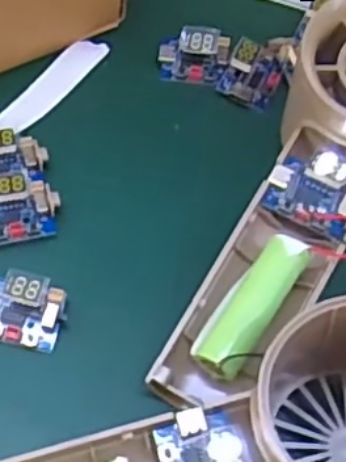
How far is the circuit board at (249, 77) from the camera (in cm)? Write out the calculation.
Edges: (267, 46), (239, 103)
Physical span ≈ 2.7 cm
Span in the image = √((267 - 239)² + (103 - 46)²) = 64 px
Focal length ≈ 750 px
Distance from the camera = focal length × physical span / span in the image = 750 × 2.7 / 64 = 31.6 cm
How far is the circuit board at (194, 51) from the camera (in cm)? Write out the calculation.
Edges: (158, 54), (230, 54)
Physical span ≈ 3.1 cm
Span in the image = 230 - 158 = 72 px
Distance from the camera = focal length × physical span / span in the image = 750 × 3.1 / 72 = 32.3 cm
